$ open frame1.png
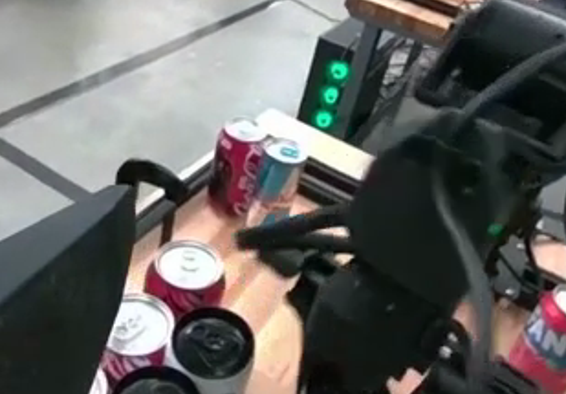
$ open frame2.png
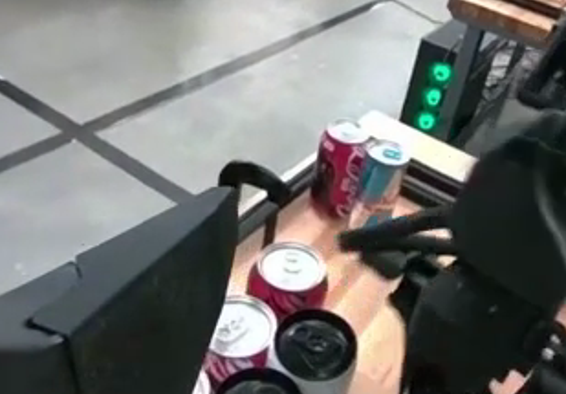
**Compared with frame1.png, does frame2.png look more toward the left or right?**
left

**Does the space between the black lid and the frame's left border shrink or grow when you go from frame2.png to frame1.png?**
shrink

